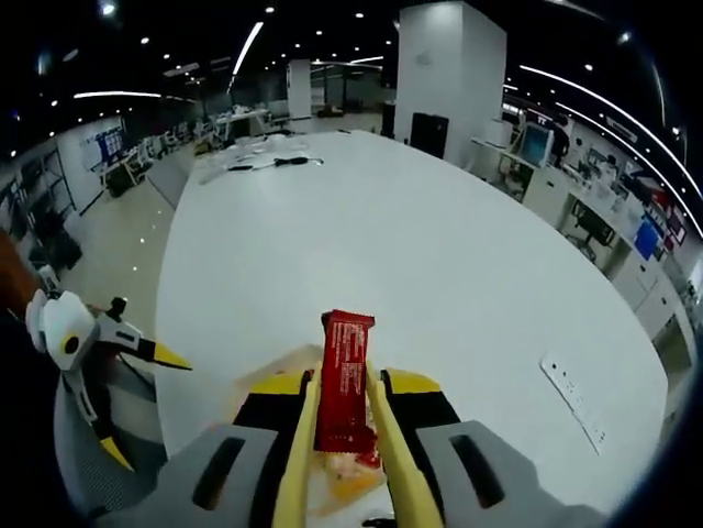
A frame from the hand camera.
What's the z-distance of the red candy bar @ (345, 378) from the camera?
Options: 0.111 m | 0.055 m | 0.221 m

0.111 m

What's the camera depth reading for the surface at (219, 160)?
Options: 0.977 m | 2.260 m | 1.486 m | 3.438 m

0.977 m

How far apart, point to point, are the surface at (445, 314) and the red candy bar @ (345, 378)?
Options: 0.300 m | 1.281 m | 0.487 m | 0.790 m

0.300 m

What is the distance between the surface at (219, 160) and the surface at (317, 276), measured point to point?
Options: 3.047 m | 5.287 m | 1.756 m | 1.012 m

1.012 m

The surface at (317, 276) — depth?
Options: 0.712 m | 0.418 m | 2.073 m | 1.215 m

0.418 m

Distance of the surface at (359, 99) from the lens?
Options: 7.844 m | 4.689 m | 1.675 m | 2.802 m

4.689 m

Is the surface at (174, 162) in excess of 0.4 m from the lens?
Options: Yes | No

Yes

